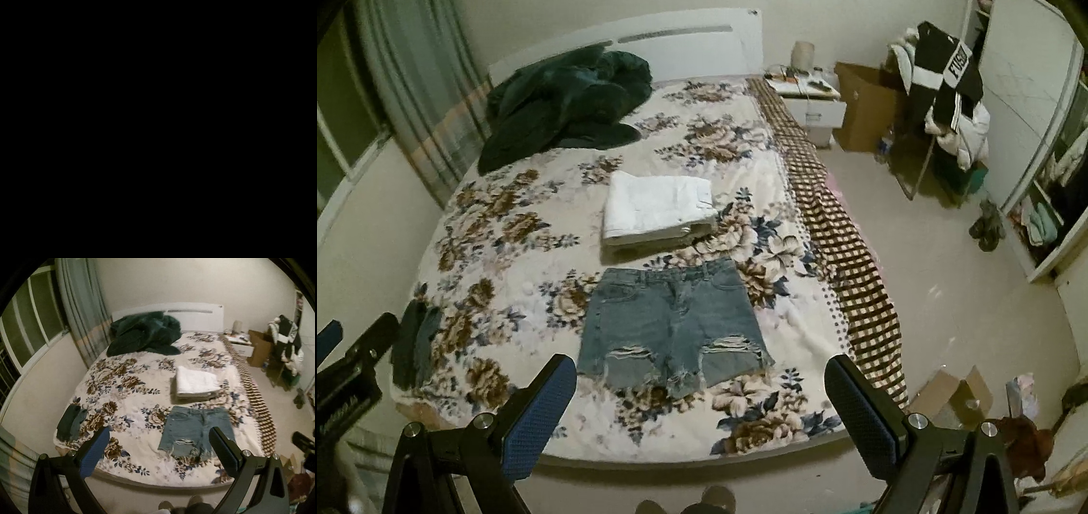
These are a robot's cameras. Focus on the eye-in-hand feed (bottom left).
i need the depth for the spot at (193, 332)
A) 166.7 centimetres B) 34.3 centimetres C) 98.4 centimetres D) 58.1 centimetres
A
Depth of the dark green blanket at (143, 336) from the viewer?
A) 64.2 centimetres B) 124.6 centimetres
B
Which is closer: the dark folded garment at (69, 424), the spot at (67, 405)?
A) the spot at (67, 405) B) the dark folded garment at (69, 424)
B
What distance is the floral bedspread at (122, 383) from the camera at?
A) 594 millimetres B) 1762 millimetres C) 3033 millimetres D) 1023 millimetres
D
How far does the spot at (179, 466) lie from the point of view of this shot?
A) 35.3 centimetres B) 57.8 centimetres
B
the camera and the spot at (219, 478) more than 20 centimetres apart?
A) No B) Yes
B
